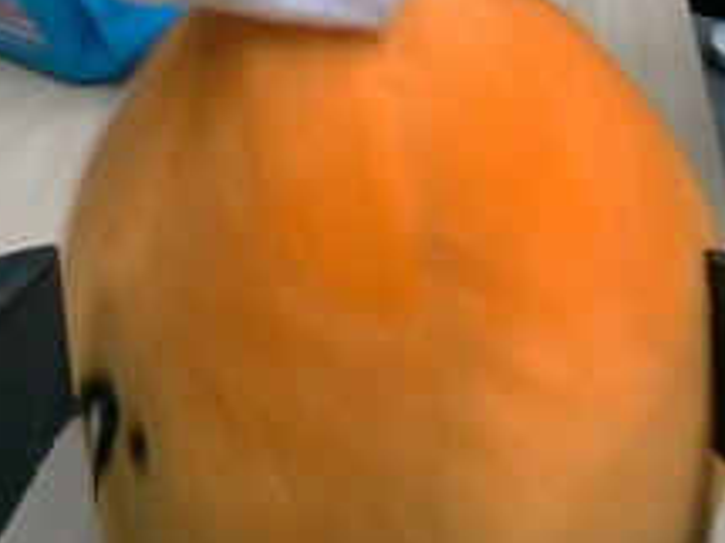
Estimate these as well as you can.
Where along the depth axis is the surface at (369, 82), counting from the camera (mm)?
Close to 89mm.
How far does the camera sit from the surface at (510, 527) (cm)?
Approximately 8cm.
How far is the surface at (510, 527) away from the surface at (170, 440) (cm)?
That's roughly 4cm.
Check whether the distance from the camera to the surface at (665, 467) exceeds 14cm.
no
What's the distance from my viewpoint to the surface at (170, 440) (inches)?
Its depth is about 3in.
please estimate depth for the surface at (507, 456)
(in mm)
The depth is 84mm.
